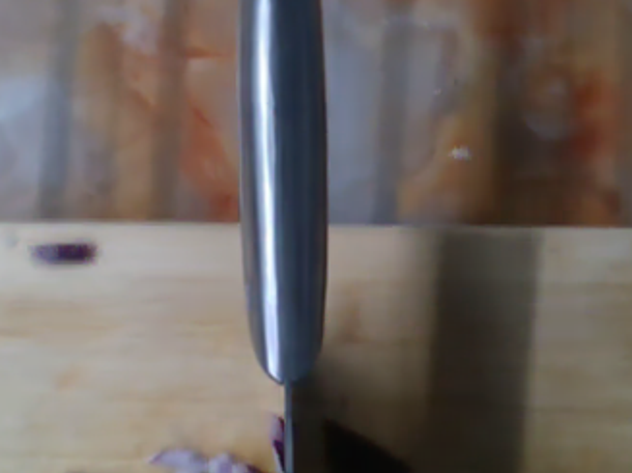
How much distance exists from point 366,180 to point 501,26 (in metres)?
0.072

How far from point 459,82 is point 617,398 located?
119 mm

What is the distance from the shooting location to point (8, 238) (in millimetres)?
289

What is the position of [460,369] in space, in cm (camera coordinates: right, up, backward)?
(4.6, -4.3, -27.8)

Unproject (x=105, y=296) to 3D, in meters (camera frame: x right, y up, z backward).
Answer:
(-0.069, -0.020, -0.286)

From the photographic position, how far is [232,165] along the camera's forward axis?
30.8cm

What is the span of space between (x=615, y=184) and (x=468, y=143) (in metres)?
0.051

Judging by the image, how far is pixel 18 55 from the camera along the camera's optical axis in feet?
1.037

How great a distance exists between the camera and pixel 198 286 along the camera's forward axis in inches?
11.23

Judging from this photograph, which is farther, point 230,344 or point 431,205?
point 431,205

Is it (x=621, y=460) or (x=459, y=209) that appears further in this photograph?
(x=459, y=209)

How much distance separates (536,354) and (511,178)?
0.063 meters

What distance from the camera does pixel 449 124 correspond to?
12.04 inches

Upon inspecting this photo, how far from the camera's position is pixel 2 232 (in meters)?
0.289

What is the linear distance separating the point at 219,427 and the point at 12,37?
0.159 metres

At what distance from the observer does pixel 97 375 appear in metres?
0.284

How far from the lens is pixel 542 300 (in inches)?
10.99

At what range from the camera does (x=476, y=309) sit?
280 millimetres

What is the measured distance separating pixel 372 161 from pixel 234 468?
0.374 feet

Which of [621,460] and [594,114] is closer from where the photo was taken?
[621,460]

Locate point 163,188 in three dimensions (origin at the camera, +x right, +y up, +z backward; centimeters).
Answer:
(-5.4, 1.7, -30.9)
